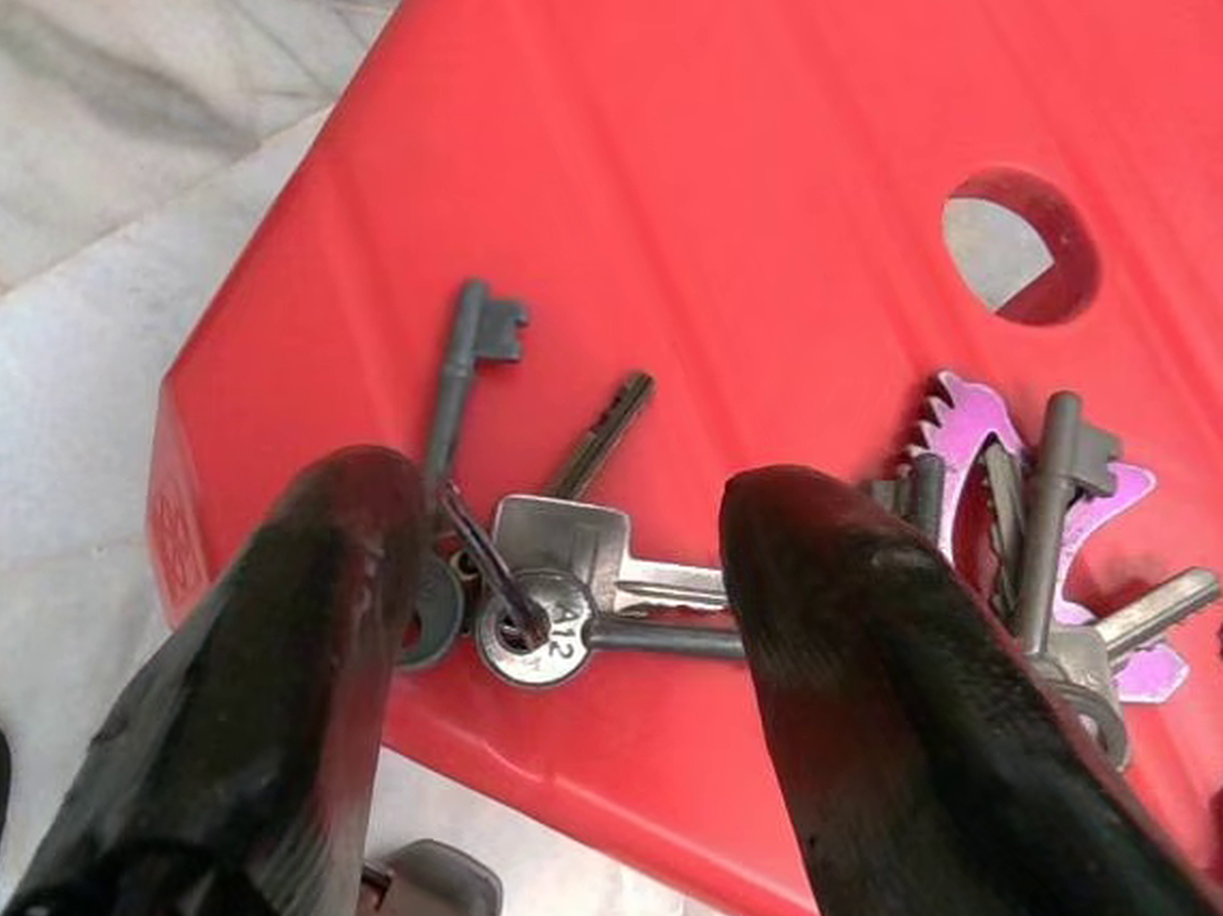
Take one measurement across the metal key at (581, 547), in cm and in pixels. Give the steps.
Physical size ≈ 3.9 cm
Edges: (499, 509), (717, 610)
Size in pixels = √((717 - 499)² + (610 - 509)²) = 240 px
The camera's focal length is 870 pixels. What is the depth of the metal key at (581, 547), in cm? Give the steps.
Depth = focal length × physical size / size in pixels = 870 × 3.9 / 240 = 14.1 cm
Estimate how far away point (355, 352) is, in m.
0.15
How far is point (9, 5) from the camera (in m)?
0.68
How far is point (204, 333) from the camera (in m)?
0.15
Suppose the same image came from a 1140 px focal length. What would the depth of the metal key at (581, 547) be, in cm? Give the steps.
Depth = focal length × physical size / size in pixels = 1140 × 3.9 / 240 = 18.5 cm
